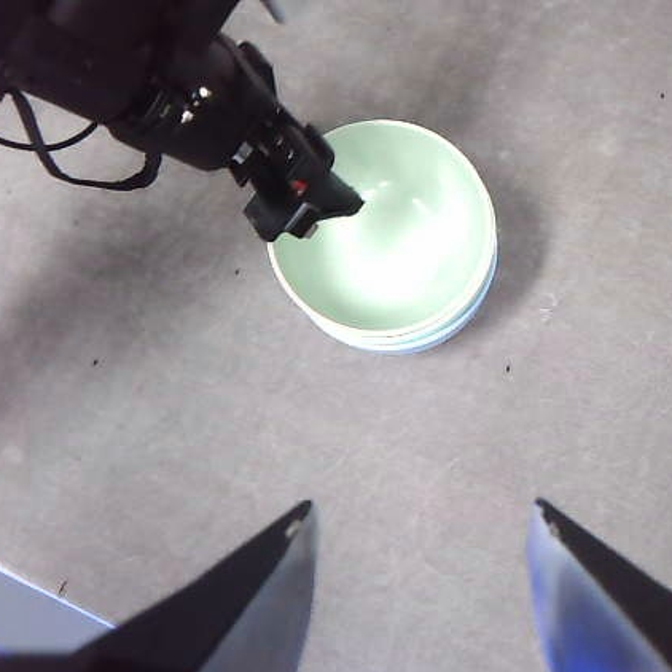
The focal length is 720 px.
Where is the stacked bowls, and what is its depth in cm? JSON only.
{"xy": [387, 239], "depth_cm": 50.3}
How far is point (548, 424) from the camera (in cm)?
46.6
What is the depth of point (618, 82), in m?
0.538
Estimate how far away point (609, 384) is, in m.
0.469
